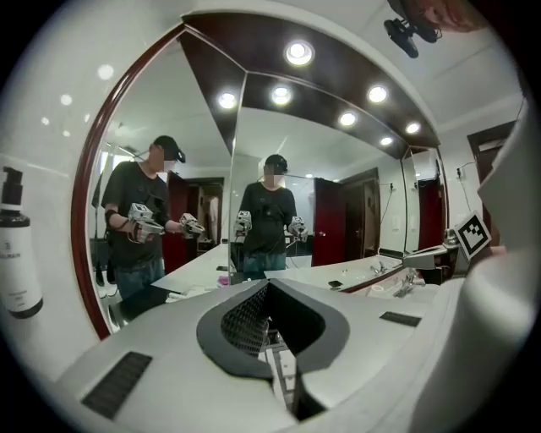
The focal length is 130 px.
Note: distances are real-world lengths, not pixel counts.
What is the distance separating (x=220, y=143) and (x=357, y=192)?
2.04m

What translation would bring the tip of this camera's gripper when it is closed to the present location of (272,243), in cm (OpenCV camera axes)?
(4.2, 19.8, 93.4)

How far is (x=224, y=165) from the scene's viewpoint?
187.2 centimetres

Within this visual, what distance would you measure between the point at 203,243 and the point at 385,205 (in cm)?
315.3

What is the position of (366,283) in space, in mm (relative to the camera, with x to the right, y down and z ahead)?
(509, 357, 505)

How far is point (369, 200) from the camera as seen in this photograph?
1.50 meters

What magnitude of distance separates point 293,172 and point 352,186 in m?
1.03

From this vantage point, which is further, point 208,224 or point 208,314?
point 208,224

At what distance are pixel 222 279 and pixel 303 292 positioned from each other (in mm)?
882

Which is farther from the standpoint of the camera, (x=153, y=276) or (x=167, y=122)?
(x=167, y=122)

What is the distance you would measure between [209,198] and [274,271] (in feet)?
6.48

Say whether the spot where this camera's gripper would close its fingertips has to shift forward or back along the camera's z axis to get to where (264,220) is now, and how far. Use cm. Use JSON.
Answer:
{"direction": "forward", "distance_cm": 92.7}

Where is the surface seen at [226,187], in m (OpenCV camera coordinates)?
(-0.603, -0.406, 1.877)

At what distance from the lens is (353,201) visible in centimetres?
179.4

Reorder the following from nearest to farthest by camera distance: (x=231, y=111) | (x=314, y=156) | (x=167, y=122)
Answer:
(x=231, y=111), (x=167, y=122), (x=314, y=156)

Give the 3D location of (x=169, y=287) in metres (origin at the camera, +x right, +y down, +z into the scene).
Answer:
(-0.577, 0.437, 0.589)

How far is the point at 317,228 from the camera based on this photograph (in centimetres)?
176.7

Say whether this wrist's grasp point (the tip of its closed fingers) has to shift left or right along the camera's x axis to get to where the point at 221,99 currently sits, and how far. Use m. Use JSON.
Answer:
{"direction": "left", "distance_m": 0.287}

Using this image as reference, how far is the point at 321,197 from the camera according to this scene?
1.79 metres

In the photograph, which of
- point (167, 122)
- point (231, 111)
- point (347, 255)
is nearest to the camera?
point (231, 111)

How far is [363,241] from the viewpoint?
62.06 inches

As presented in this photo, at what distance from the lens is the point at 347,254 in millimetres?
1934

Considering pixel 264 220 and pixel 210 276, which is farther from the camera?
pixel 264 220

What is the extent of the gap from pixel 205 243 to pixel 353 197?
9.529ft

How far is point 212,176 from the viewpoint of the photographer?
79.89 inches

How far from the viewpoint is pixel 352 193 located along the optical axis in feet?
5.98

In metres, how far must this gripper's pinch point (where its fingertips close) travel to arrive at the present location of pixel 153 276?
0.98
